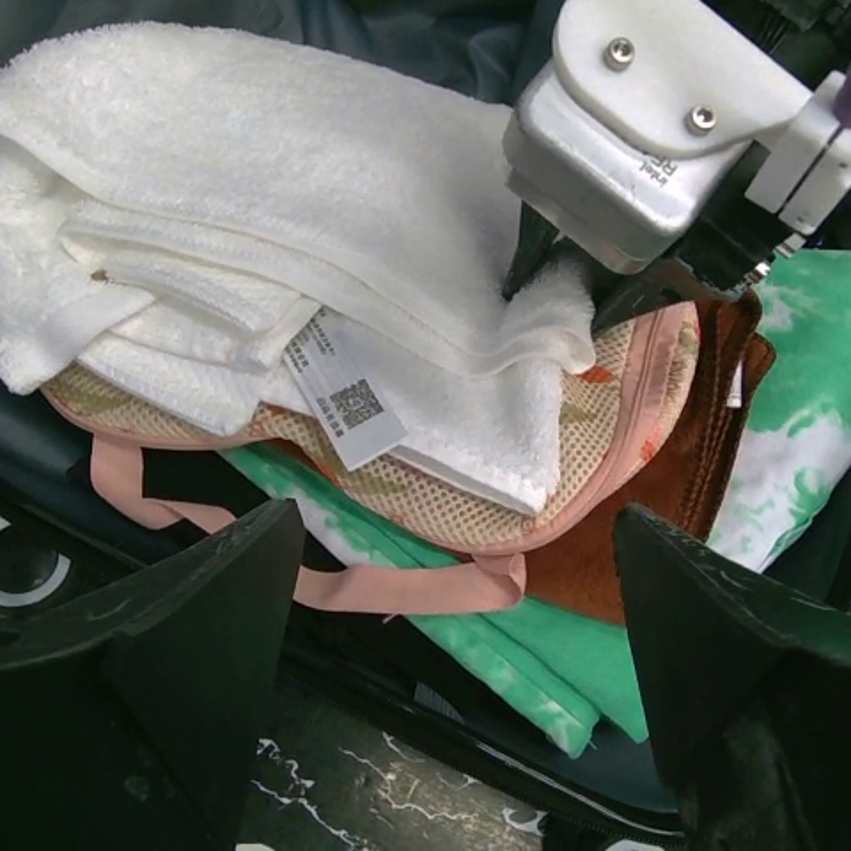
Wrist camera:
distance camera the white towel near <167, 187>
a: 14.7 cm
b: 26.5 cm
b: 26.5 cm
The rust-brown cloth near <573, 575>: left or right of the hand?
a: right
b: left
a: right
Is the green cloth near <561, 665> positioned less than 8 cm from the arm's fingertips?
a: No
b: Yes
a: No
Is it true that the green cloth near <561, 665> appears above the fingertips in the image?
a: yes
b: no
b: no
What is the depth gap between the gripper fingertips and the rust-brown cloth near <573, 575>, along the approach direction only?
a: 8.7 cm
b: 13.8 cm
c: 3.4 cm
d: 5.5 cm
d: 5.5 cm
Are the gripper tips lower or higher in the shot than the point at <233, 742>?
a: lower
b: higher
b: higher
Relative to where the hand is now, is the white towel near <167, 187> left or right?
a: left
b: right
a: left
